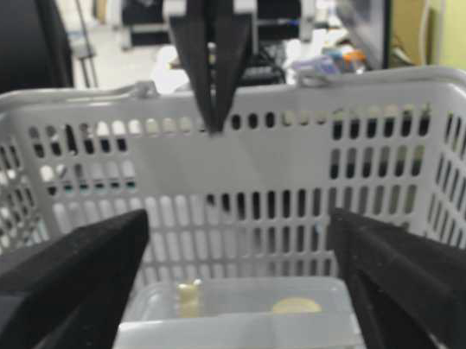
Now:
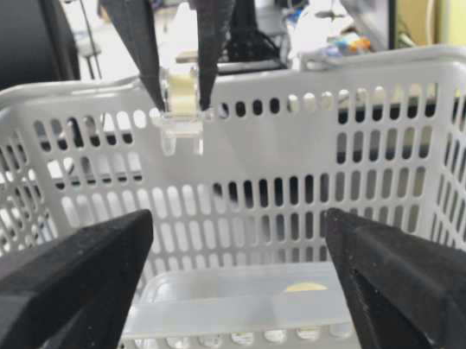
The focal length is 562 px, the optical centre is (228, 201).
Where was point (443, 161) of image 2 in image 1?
[435, 180]
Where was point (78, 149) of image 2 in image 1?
[72, 157]
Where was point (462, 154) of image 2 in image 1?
[453, 174]
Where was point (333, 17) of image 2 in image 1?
[328, 29]
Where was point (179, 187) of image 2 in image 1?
[172, 197]
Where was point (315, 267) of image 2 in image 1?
[306, 281]
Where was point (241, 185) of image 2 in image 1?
[234, 197]
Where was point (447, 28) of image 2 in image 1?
[439, 43]
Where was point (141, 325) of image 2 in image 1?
[132, 339]
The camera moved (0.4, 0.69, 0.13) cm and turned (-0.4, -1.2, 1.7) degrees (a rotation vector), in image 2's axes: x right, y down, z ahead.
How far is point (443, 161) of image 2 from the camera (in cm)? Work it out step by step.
Match in image 1: (435, 180)
Lens distortion: small
Without the rotation = (435, 180) rotated by (0.4, 1.2, -1.7) degrees = (448, 170)
Shift in y = 170 - 161 = 9 px, too small to triangulate
Depth ≈ 49.8 cm
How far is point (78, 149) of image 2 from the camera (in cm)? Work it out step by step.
Match in image 1: (72, 157)
Lens distortion: small
Without the rotation = (72, 157) rotated by (0.4, 1.2, -1.7) degrees = (83, 158)
Shift in y = 158 - 149 = 9 px, too small to triangulate
Depth ≈ 51.7 cm
